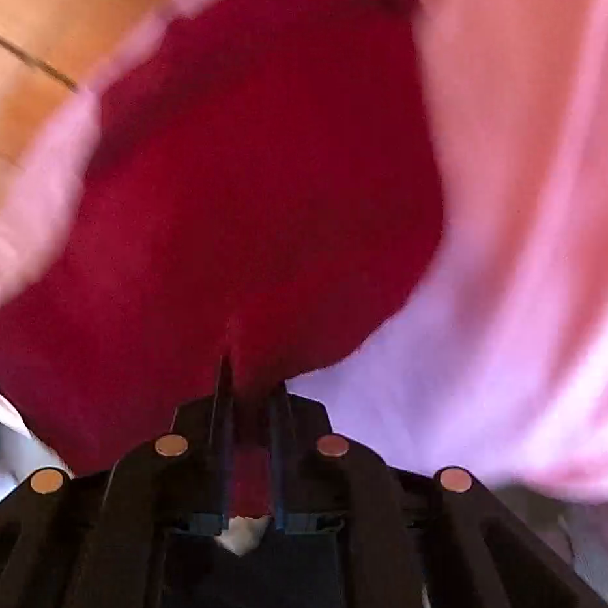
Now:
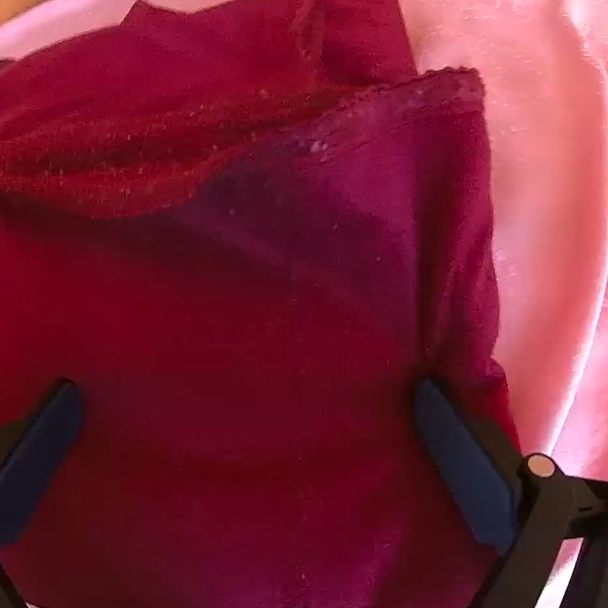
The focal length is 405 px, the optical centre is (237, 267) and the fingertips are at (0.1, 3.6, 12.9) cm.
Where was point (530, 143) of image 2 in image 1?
[521, 29]
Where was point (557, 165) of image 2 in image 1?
[545, 43]
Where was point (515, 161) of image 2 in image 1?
[505, 50]
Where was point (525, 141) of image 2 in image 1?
[517, 29]
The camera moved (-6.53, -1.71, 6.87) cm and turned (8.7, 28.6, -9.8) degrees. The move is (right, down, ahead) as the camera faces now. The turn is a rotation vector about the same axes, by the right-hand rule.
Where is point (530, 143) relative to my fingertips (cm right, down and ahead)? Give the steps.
In image 1: (521, 29)
Lens distortion: too large to triangulate
Depth by eye ~ 14.9 cm
Right of the camera ~ 13.9 cm
Down from the camera ~ -6.0 cm
From the fingertips = (right, down, depth) - fingertips = (13.9, -6.0, 14.9) - (0.1, 3.6, 12.9) = (13.8, -9.6, 2.0) cm
If I closed now, would that point be between the fingertips? no
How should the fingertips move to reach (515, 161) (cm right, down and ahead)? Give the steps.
In image 1: (505, 50)
Lens distortion: too large to triangulate
Depth by eye ~ 14.6 cm
Right of the camera ~ 12.5 cm
Down from the camera ~ -4.8 cm
From the fingertips = (right, down, depth) - fingertips = (12.5, -4.8, 14.6) - (0.1, 3.6, 12.9) = (12.4, -8.4, 1.7) cm
If I closed now, would that point be between the fingertips? no
